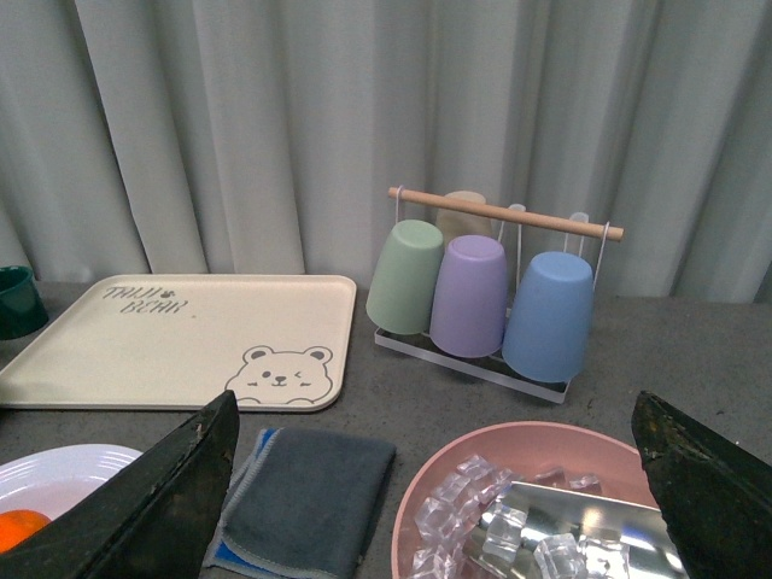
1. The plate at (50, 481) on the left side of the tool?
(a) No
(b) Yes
(b) Yes
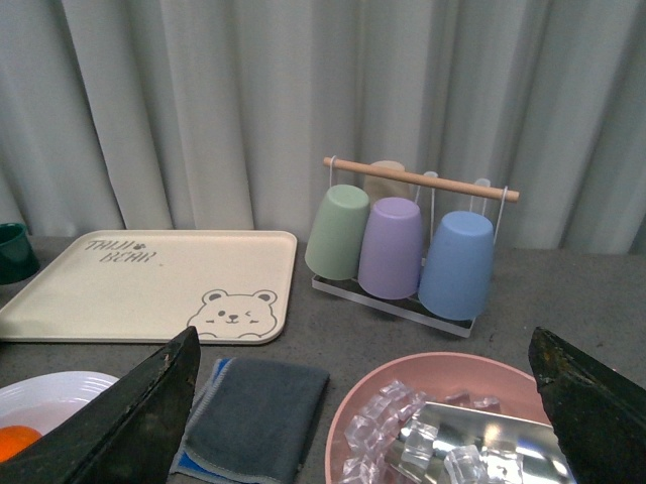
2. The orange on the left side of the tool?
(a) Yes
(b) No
(a) Yes
